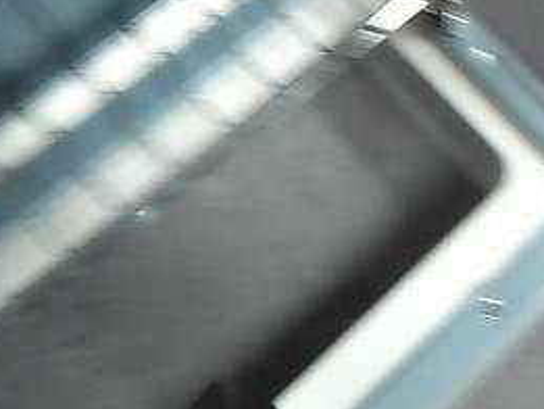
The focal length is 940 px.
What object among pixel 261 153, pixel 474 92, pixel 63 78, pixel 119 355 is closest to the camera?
pixel 63 78

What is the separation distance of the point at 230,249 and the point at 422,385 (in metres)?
0.10

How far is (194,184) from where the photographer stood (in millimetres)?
397

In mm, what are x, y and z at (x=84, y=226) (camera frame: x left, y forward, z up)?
(76, 382, -9)

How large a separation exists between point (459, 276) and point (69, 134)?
15.8 centimetres

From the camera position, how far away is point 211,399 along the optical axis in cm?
11.5

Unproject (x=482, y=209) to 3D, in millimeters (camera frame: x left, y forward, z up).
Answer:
(-83, 379, -2)

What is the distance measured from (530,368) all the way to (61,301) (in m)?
0.20

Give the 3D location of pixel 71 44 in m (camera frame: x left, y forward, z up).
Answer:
(0.075, 0.351, 0.060)

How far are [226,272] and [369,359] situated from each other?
7.3cm

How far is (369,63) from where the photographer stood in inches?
16.89

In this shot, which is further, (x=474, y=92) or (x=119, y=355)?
(x=474, y=92)

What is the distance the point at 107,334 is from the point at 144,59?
0.11 metres

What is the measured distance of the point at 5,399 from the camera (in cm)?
35.9

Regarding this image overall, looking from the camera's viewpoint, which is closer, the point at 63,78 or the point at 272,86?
the point at 63,78

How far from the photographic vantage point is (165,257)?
386 mm

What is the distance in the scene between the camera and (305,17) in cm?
42.8

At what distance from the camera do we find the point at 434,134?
1.395 ft

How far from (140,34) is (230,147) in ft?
0.22

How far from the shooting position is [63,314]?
1.219 feet

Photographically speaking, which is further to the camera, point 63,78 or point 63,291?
point 63,291

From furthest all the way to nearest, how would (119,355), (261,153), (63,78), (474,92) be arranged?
1. (474,92)
2. (261,153)
3. (119,355)
4. (63,78)

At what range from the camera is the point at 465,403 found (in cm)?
39.4
